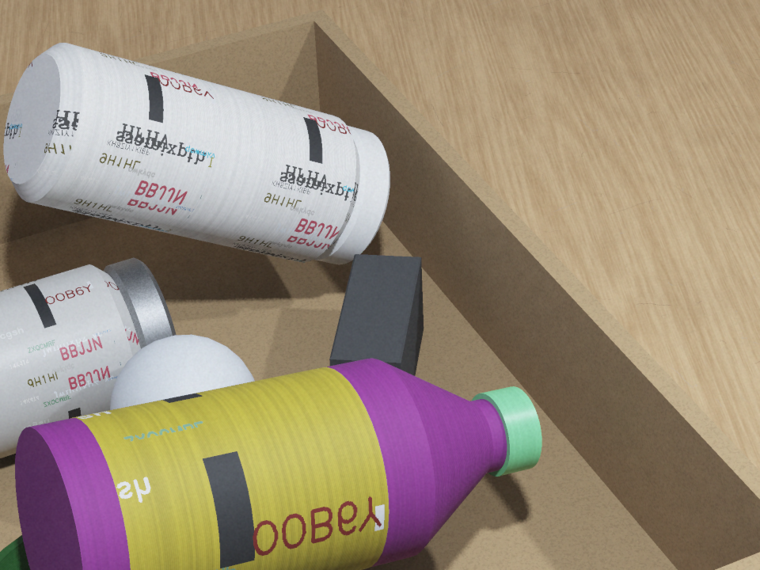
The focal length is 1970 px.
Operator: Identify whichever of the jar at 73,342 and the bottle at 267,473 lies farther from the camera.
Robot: The jar
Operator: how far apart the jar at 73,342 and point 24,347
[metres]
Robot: 0.019 m
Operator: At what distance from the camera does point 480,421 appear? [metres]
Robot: 0.680 m
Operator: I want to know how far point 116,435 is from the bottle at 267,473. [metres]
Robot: 0.049 m
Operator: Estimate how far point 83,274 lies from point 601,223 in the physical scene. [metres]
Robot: 0.254 m
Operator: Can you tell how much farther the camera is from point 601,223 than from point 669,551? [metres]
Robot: 0.179 m
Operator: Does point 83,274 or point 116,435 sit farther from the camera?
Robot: Point 83,274
